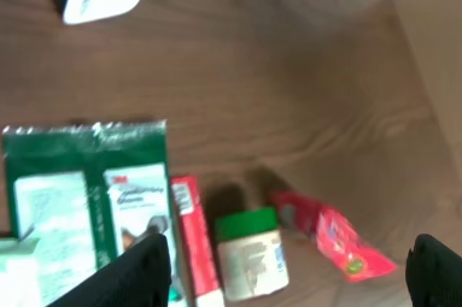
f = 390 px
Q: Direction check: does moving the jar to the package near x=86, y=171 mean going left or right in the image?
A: Left.
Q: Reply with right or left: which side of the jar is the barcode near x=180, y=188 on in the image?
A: Left.
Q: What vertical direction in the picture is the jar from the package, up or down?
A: Down.
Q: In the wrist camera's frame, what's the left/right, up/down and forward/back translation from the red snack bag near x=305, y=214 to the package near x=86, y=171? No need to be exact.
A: 203 mm to the left, then 63 mm up, then 100 mm back.
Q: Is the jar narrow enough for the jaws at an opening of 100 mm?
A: Yep.
